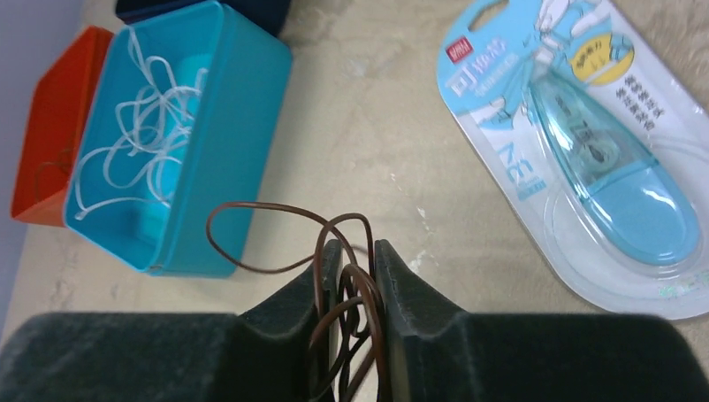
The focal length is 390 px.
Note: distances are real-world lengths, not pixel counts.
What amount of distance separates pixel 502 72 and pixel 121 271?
38.7cm

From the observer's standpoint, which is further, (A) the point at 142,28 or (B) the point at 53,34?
(B) the point at 53,34

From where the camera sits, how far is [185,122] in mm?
355

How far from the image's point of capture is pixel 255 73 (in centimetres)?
26.2

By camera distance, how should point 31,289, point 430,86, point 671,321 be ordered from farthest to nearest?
point 31,289 → point 430,86 → point 671,321

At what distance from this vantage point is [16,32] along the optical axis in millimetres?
630

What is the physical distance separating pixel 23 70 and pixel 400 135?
0.73m

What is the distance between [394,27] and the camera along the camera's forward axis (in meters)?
0.23

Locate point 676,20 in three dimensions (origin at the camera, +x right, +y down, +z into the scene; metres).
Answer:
(0.127, -0.071, 0.148)

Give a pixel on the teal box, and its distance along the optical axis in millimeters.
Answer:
[218,193], 255 millimeters

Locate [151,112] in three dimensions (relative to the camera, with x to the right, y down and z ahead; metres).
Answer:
(-0.201, -0.088, 0.385)

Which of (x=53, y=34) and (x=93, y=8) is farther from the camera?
(x=53, y=34)

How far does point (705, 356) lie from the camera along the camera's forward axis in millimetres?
124

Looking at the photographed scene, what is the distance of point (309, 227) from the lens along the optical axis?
243mm

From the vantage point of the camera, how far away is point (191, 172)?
0.24 m

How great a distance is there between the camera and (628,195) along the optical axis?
0.13 m

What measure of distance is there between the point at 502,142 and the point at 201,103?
17.6 cm

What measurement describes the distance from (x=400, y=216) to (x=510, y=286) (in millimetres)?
66
